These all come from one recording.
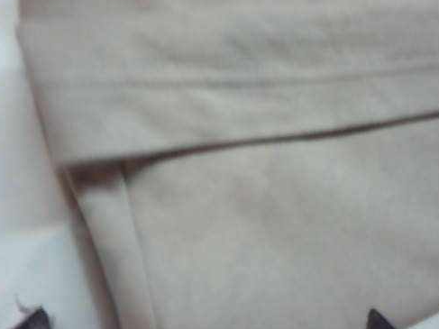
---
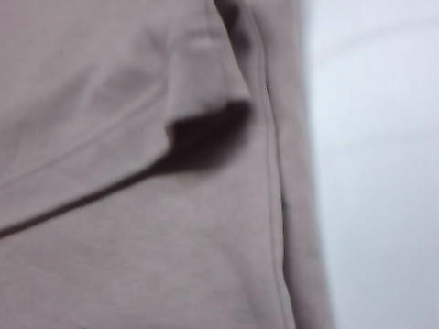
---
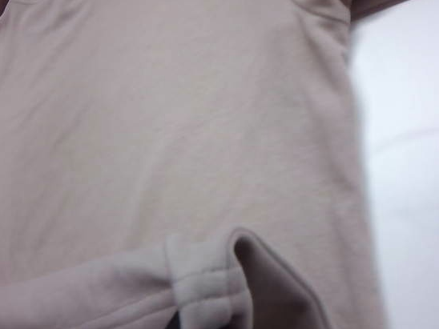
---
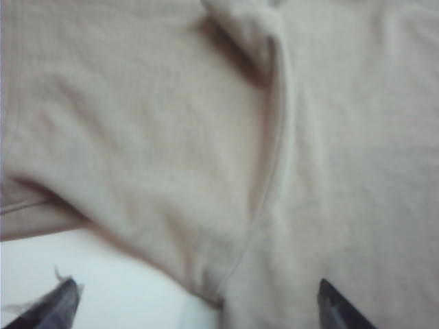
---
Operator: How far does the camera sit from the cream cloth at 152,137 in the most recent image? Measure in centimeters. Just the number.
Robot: 21.2
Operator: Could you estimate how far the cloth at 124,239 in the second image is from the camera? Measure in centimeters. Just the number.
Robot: 16.0
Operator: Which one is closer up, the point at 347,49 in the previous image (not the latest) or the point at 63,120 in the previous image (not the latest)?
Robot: point at 347,49 in the previous image (not the latest)
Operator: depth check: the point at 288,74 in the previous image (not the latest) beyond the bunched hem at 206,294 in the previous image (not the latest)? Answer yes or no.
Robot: yes
